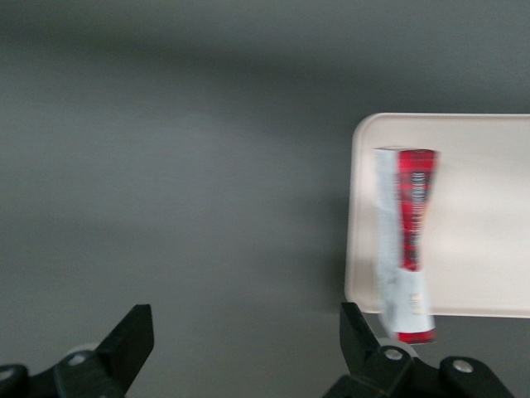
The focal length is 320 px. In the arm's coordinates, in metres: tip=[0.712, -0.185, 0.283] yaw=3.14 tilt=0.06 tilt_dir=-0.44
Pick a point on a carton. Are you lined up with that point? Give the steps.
Carton: pixel (405, 240)
Spot straight below the gripper: (268, 213)
Error right in the picture ≈ 0.145 m
Error up in the picture ≈ -0.011 m
Picture right, in the arm's axes = (cos(yaw), sin(yaw)) = (cos(3.14), sin(3.14)) = (-1.000, 0.002)
Picture up, in the arm's axes = (-sin(yaw), cos(yaw)) = (-0.002, -1.000)
Move = error right × picture right + error up × picture up = 0.145 × (-1.000, 0.002) + (-0.011) × (-0.002, -1.000) = (-0.145, 0.011) m
Goal = tip + move = (0.712, -0.185) + (-0.145, 0.011) = (0.567, -0.174) m
Distance to move = √((-0.145)² + 0.011²) = 0.145 m
Lined up (within 0.02 m)? 0.145 ≥ 0.02, so no
